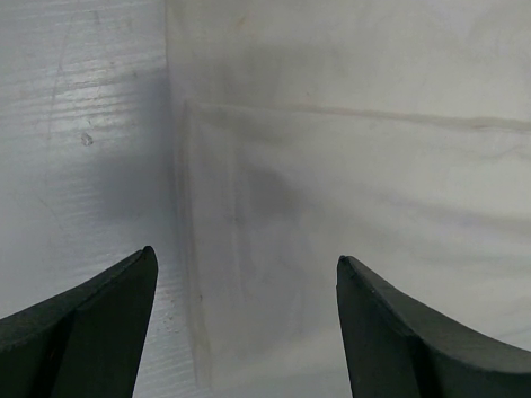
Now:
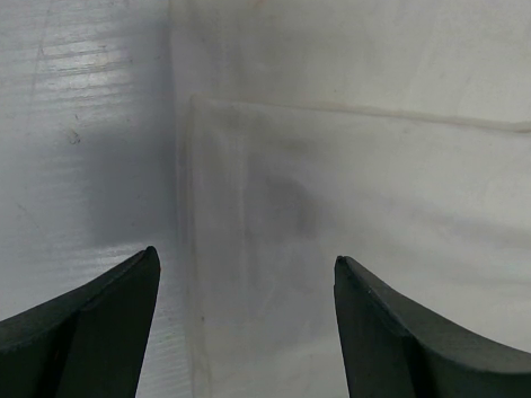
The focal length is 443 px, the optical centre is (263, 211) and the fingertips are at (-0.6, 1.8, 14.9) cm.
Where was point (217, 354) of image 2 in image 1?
[215, 330]
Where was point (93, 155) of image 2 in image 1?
[103, 154]
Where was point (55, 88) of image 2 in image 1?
[72, 98]
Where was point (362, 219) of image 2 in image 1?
[338, 204]
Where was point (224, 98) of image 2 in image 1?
[213, 102]
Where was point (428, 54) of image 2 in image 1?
[386, 61]
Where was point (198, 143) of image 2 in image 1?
[193, 140]
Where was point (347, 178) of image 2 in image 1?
[323, 168]
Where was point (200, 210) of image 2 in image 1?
[196, 200]
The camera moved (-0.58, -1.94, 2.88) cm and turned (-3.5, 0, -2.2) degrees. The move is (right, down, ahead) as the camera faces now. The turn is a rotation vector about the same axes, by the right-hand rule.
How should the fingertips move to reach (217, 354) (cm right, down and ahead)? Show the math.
Match in image 1: (215, 330)
Lens distortion: small
Corrected for the turn = (215, 330) rotated by (3.5, 0, 2.2) degrees = (212, 300)
Disparity in y = 300 - 354 = -54 px
Pixels from centre = 300 - 211 = 89 px
Depth = (focal length * move down - pixels from centre * move ahead) / disparity = (443 * (-1.94) - 89 * 2.88) / (-54) = (-859.42 - 256.32) / (-54) = -1115.74 / (-54) = 20.7 cm
Right of the camera = (x - centre x) * depth / focal length = (217 - 263) * 20.7 / 443 = -2.1 cm
Down from the camera = (y - centre y) * depth / focal length = (354 - 211) * 20.7 / 443 = 6.7 cm
From the fingertips = (right, down, depth) - fingertips = (-2.1, 6.7, 20.7) - (-0.6, 1.8, 14.9) = (-1.5, 4.9, 5.8) cm
Between the fingers? no
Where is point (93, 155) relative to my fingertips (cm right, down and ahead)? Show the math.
Match in image 1: (103, 154)
Lens distortion: small
Corrected for the turn = (103, 154) rotated by (3.5, 0, 2.2) degrees = (104, 120)
Disparity in y = 120 - 155 = -35 px
Pixels from centre = 120 - 211 = -91 px
Depth = (focal length * move down - pixels from centre * move ahead) / disparity = (443 * (-1.94) - (-91) * 2.88) / (-35) = (-859.42 - (-262.08)) / (-35) = -597.34 / (-35) = 17.1 cm
Right of the camera = (x - centre x) * depth / focal length = (93 - 263) * 17.1 / 443 = -6.6 cm
Down from the camera = (y - centre y) * depth / focal length = (155 - 211) * 17.1 / 443 = -2.2 cm
From the fingertips = (right, down, depth) - fingertips = (-6.6, -2.2, 17.1) - (-0.6, 1.8, 14.9) = (-6.0, -4.0, 2.2) cm
Between the fingers? no
